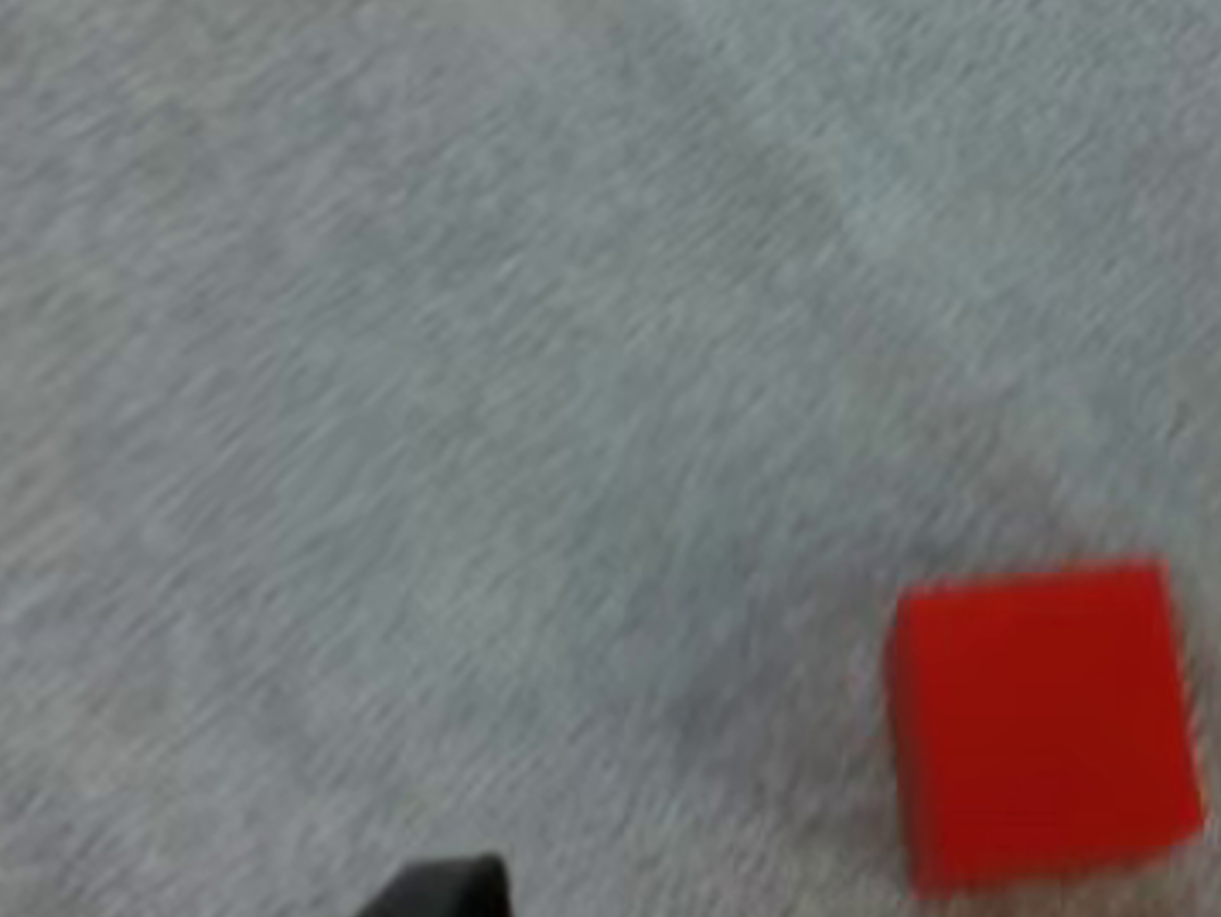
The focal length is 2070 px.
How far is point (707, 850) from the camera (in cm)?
29.8
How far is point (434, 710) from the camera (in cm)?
29.9
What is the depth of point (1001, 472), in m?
0.316
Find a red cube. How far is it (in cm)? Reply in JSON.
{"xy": [1041, 720], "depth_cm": 26.8}
